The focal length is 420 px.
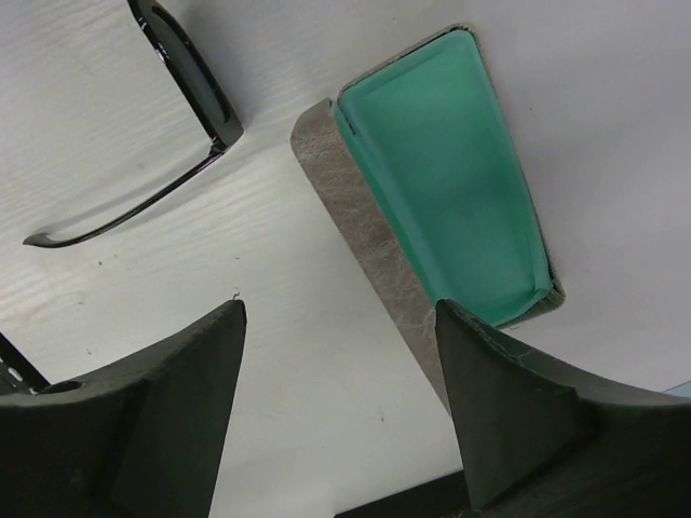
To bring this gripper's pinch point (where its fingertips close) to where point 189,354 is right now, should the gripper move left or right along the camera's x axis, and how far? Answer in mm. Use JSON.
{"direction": "left", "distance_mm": 34}

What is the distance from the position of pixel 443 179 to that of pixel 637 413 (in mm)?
183

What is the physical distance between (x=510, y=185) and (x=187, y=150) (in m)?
0.168

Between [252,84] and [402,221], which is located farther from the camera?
[402,221]

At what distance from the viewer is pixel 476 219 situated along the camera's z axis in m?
0.228

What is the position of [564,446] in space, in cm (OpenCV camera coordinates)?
(3.3, 2.8, 6.3)

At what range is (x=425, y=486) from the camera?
1.097 ft

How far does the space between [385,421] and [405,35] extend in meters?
0.249

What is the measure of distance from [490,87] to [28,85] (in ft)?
0.732

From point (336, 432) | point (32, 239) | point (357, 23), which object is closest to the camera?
point (357, 23)

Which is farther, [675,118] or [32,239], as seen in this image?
[32,239]

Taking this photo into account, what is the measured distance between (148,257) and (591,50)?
0.254m

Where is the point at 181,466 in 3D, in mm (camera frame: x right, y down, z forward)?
(-35, 45, 91)

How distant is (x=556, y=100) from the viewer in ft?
0.668

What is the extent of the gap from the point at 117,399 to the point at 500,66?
0.205 metres

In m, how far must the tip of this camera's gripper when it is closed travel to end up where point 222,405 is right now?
0.051

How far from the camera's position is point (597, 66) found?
19.6 centimetres

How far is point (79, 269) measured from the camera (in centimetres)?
25.1

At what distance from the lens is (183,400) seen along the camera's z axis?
0.091 metres

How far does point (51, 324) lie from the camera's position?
0.885ft

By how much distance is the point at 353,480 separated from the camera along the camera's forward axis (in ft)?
1.113

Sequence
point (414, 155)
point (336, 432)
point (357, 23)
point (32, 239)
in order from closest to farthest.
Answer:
point (357, 23) < point (414, 155) < point (32, 239) < point (336, 432)

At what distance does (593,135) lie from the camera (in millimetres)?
211

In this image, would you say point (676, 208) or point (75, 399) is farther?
point (676, 208)

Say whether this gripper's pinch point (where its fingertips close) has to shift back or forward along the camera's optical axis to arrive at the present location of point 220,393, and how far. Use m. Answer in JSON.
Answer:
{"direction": "back", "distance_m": 0.032}

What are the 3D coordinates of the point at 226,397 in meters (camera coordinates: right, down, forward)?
(-0.035, 0.040, 0.123)

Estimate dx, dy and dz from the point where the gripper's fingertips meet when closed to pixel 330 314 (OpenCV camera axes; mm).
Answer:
(-7, 17, 114)
